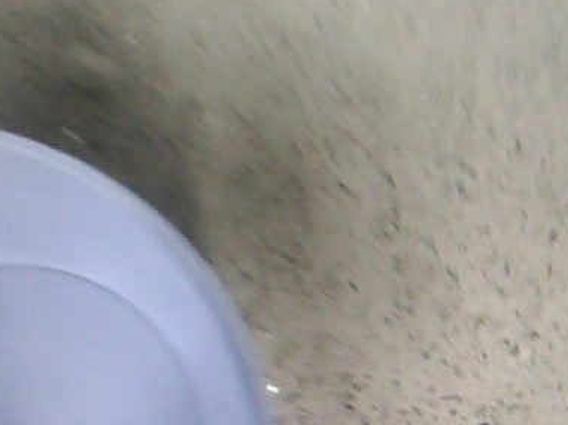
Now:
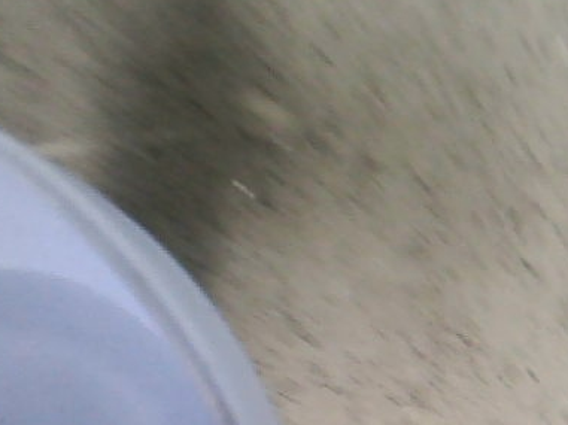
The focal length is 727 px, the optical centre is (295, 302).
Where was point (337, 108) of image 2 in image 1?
[162, 56]
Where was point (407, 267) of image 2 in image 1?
[236, 201]
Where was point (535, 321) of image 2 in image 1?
[356, 245]
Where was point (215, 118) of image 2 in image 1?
[43, 69]
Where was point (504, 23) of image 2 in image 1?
out of view
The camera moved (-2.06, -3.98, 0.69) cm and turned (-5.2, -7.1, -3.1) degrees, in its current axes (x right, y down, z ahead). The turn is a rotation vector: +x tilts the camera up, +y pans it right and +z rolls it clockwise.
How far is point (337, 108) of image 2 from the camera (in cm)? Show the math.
In image 1: (162, 56)
Lens distortion: small
Without the rotation = (162, 56) rotated by (5.2, 7.1, 3.1) degrees = (266, -21)
Disparity in y = -21 − 108 = -129 px
Pixels from centre = -21 − 302 = -323 px
Depth = (focal length × move down − pixels from centre × move ahead) / disparity = (727 × (-3.98) − (-323) × 0.69) / (-129) = (-2893.46 − (-222.87)) / (-129) = -2670.59 / (-129) = 20.7 cm
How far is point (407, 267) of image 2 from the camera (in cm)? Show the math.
In image 1: (236, 201)
Lens distortion: small
Without the rotation = (236, 201) rotated by (5.2, 7.1, 3.1) degrees = (333, 132)
Disparity in y = 132 − 267 = -135 px
Pixels from centre = 132 − 302 = -170 px
Depth = (focal length × move down − pixels from centre × move ahead) / disparity = (727 × (-3.98) − (-170) × 0.69) / (-135) = (-2893.46 − (-117.3)) / (-135) = -2776.16 / (-135) = 20.6 cm
